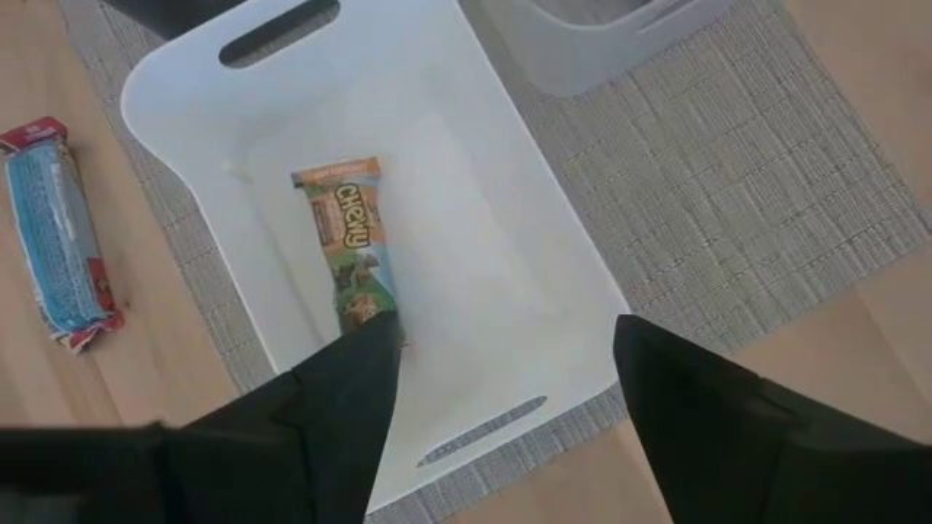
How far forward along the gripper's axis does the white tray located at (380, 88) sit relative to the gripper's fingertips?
0.181 meters
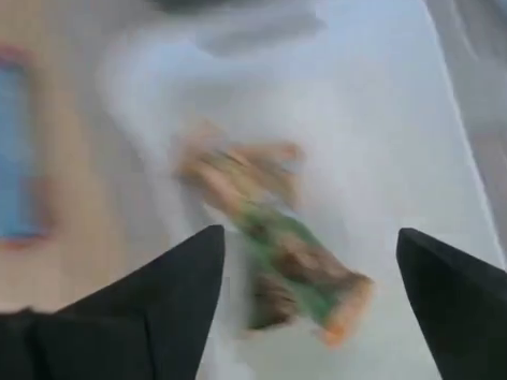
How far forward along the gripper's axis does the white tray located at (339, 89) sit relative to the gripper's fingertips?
0.136 meters
